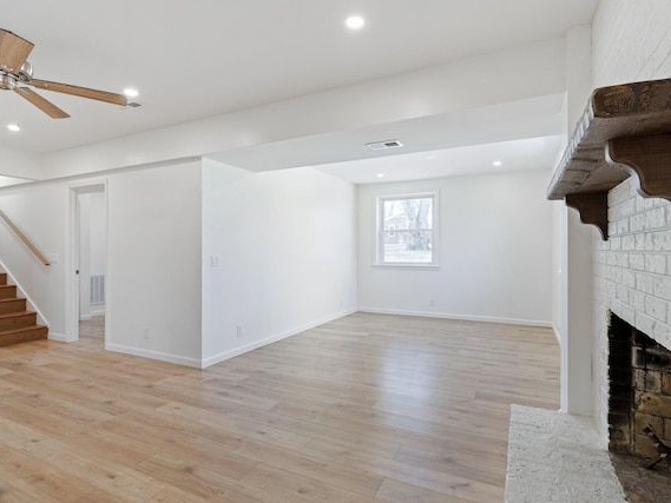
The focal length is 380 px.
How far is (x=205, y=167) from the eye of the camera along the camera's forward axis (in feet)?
13.4

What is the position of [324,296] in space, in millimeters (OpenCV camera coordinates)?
(-189, 771, 6556)

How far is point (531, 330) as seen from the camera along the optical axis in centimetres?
596

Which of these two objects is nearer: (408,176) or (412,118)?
(412,118)

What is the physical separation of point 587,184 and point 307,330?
15.1 feet

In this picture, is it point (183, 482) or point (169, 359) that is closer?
point (183, 482)

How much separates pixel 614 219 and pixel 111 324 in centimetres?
519

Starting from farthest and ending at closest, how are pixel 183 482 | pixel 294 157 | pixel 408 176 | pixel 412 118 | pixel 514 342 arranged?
pixel 408 176, pixel 514 342, pixel 294 157, pixel 412 118, pixel 183 482

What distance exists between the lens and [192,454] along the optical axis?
2315 mm

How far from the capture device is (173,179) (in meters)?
4.25

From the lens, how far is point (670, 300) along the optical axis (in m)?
1.28

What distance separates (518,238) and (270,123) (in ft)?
15.7

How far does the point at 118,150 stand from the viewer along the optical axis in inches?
179

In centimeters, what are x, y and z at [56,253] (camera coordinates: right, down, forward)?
(-398, 3, 530)

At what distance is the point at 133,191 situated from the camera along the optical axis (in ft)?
14.9

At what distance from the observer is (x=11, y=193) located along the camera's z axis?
5.76 m

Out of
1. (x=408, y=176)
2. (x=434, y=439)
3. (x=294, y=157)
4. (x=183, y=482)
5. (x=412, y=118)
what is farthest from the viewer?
(x=408, y=176)

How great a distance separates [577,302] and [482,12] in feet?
6.40

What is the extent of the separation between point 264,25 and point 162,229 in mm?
2767

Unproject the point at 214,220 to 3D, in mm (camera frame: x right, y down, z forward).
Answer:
(-1361, -344, 4218)

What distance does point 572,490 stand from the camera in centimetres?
183

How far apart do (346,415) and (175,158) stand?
3.19 meters

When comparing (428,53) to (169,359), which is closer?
(428,53)
